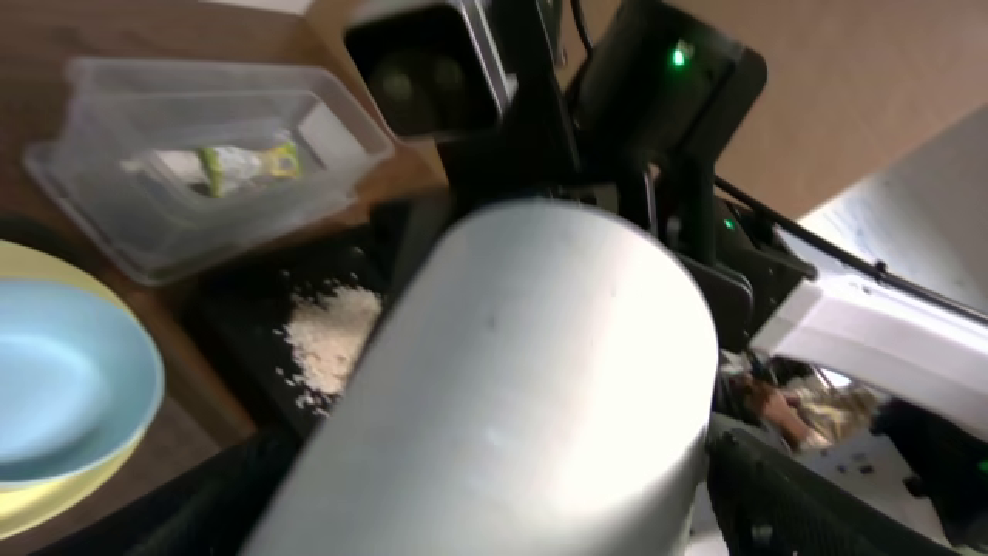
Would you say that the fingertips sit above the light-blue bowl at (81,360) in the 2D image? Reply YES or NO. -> NO.
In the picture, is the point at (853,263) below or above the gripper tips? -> In the picture, the point at (853,263) is above the gripper tips.
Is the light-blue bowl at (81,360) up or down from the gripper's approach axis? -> Move the gripper down.
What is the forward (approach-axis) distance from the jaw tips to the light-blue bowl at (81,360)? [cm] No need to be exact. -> 19 cm forward.
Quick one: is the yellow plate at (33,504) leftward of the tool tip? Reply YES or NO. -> YES
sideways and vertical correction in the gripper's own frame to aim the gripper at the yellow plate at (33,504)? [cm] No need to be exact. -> Shift 25 cm to the left and 16 cm down.
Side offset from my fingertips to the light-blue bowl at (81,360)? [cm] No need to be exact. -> Estimate: 27 cm to the left.
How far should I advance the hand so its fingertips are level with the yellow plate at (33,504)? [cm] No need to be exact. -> About 12 cm, forward only.
